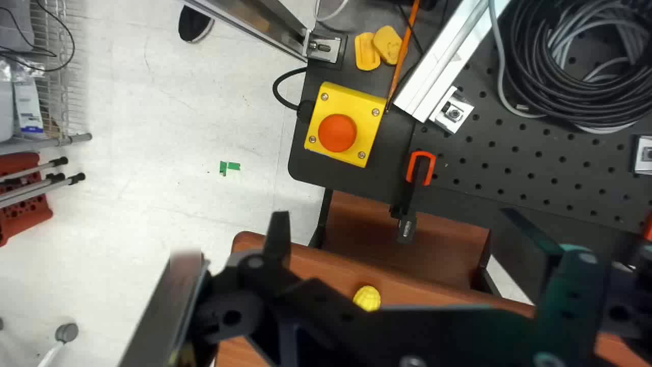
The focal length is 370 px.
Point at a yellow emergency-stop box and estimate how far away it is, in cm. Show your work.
Location: (346, 124)
Opposite edges: (333, 158), (354, 89)
Apparent size = √((354 - 333)² + (158 - 89)²) = 72 px
Real size ≈ 8.5 cm
Distance from the camera = focal length × real size / apparent size = 370 × 8.5 / 72 = 43.7 cm
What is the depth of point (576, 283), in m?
0.10
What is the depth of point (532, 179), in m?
0.44
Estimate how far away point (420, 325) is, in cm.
8.6
